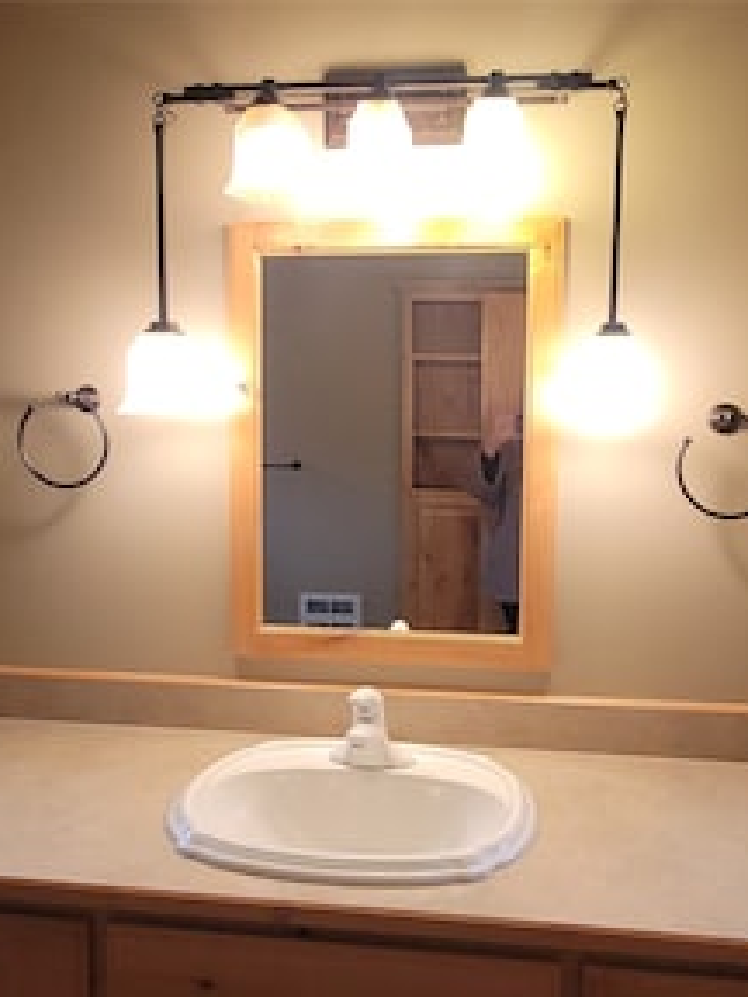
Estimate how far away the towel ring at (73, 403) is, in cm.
172.7
